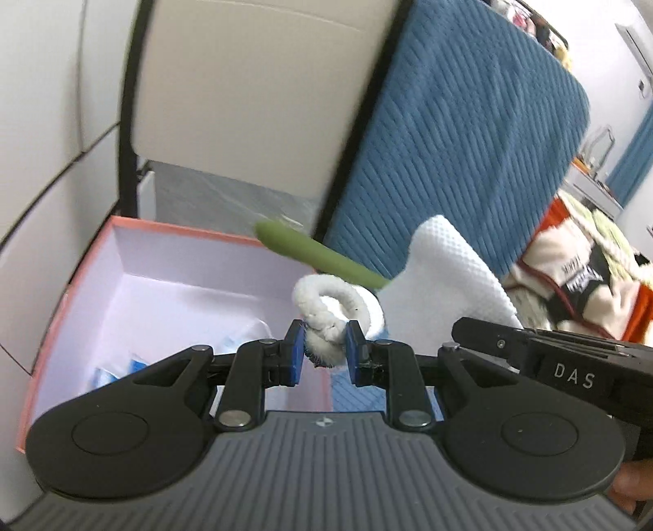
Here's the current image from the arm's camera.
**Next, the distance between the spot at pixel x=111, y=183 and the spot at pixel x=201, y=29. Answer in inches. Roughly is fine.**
20 inches.

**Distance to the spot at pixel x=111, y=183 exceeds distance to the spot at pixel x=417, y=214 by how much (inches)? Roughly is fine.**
7 inches.

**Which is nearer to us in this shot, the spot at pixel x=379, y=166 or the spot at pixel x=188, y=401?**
The spot at pixel x=188, y=401.

